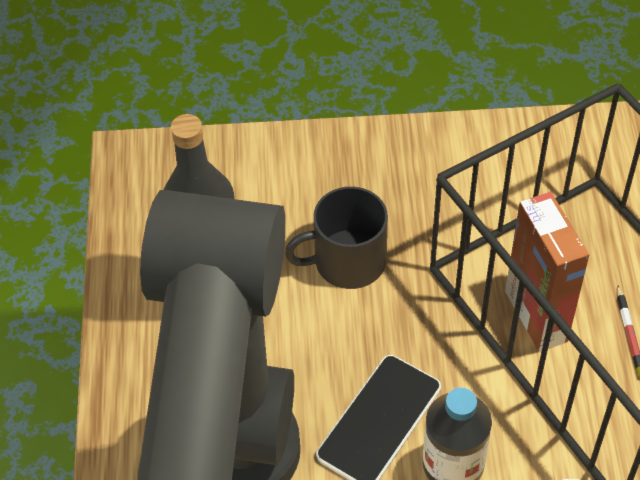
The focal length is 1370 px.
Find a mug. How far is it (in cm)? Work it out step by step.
Position in the image: (346, 226)
Endpoints: (324, 278), (369, 191)
Apparent span = √((369 − 324)² + (278 − 191)²) = 98 px
Physical span ≈ 11.4 cm
Depth = focal length × physical span ÷ apparent span = 1370 × 11.4 ÷ 98 = 159.4 cm
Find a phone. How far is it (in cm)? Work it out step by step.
Position in the image: (378, 420)
Endpoints: (351, 402), (406, 439)
Apparent span = √((406 − 351)² + (439 − 402)²) = 66 px
Physical span ≈ 7.4 cm
Depth = focal length × physical span ÷ apparent span = 1370 × 7.4 ÷ 66 = 153.6 cm
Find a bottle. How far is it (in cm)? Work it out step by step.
Position in the image: (456, 436)
Endpoints: (425, 431), (489, 437)
Apparent span = √((489 − 425)² + (437 − 431)²) = 64 px
Physical span ≈ 6.3 cm
Depth = focal length × physical span ÷ apparent span = 1370 × 6.3 ÷ 64 = 134.9 cm
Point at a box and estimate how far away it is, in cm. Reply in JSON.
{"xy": [547, 265], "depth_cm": 140.9}
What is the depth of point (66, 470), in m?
2.39
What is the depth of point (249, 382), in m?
1.28
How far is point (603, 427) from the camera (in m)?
1.36
